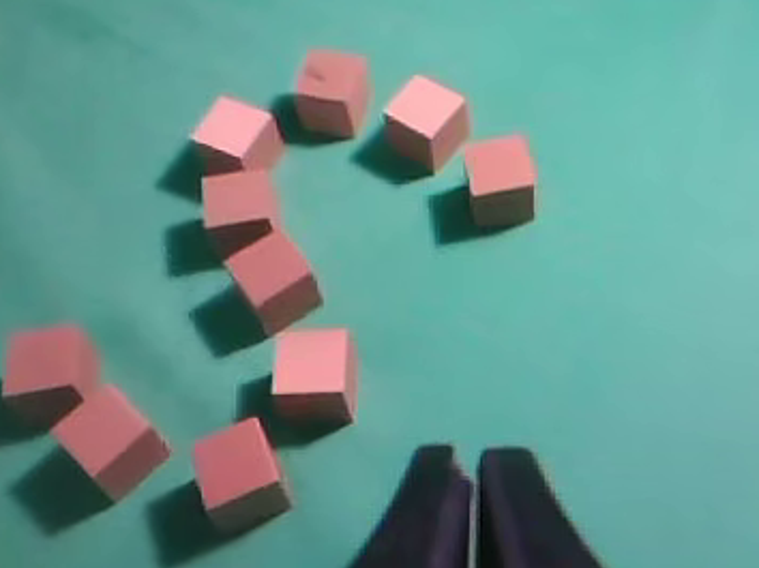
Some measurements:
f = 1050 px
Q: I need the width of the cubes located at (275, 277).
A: 33 millimeters
